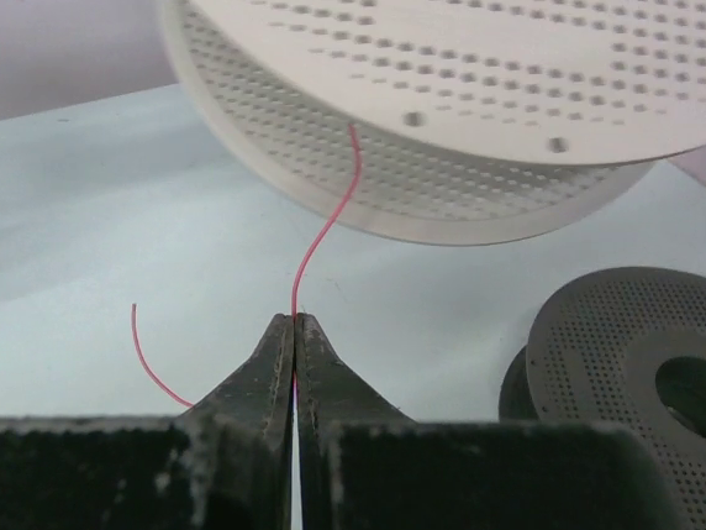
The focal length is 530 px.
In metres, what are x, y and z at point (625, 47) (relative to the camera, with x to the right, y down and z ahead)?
(0.058, -0.047, 0.121)

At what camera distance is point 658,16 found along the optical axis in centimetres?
12.5

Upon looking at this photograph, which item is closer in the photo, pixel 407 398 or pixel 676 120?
pixel 676 120

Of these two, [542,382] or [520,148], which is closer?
[520,148]

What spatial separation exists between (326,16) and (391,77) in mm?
20

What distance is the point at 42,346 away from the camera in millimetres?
380

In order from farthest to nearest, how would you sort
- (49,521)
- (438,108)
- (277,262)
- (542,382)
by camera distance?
(277,262) → (542,382) → (438,108) → (49,521)

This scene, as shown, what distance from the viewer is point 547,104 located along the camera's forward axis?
11.4cm

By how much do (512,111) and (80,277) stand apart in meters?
0.41

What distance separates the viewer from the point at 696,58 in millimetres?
122

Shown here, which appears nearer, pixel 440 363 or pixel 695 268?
pixel 440 363

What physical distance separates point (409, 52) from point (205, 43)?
0.279 ft

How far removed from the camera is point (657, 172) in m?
0.57

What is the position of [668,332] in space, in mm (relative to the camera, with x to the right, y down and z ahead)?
(194, 42, 349)

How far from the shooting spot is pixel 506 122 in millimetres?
112

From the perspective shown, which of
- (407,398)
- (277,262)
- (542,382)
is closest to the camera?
(542,382)

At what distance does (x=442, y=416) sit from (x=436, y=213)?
0.775ft

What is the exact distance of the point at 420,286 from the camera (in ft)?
1.47

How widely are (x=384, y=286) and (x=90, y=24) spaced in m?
0.49

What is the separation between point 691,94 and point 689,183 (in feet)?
1.69

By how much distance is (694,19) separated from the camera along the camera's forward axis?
12.5cm

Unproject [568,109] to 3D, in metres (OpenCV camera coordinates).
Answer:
(0.044, -0.032, 0.115)

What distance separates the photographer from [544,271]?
1.542ft
